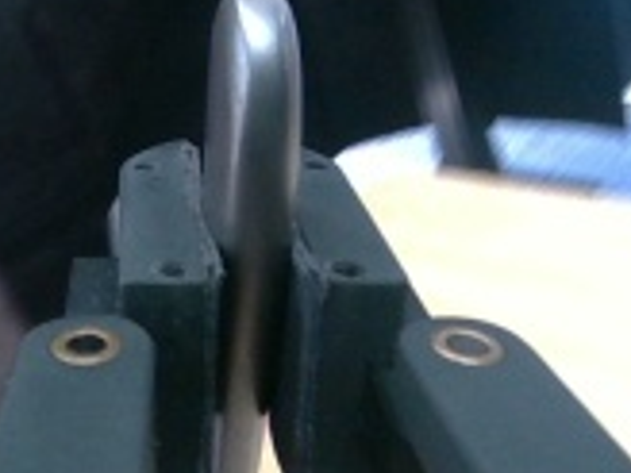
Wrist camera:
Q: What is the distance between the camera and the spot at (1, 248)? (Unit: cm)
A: 123.8 cm
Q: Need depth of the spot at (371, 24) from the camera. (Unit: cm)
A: 161.9 cm
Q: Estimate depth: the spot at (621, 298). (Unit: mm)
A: 491 mm
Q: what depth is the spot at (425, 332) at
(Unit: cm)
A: 7.9 cm
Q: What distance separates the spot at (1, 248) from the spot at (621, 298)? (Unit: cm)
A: 98.6 cm
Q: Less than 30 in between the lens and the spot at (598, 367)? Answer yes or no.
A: yes
